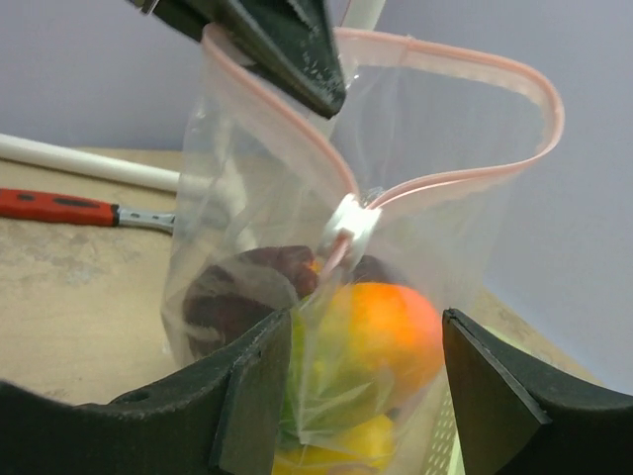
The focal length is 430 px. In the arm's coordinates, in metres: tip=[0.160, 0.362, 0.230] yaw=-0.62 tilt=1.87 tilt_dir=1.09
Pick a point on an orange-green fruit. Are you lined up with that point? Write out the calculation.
Orange-green fruit: at (359, 368)
Going straight down, the gripper lands: below the picture
Gap right in the picture ≈ 0.014 m
Gap up in the picture ≈ 0.018 m
Picture right, in the arm's axes = (cos(yaw), sin(yaw)) = (cos(-0.62), sin(-0.62)) = (0.814, -0.581)
Picture up, in the arm's axes = (-sin(yaw), cos(yaw)) = (0.581, 0.814)
Move = gap right × picture right + gap up × picture up = 0.014 × (0.814, -0.581) + 0.018 × (0.581, 0.814) = (0.022, 0.007) m
New position = tip + move = (0.160, 0.362) + (0.022, 0.007) = (0.182, 0.369) m
Distance to move = √(0.022² + 0.007²) = 0.023 m
Lined up (within 0.02 m)? 0.023 ≥ 0.02, so no
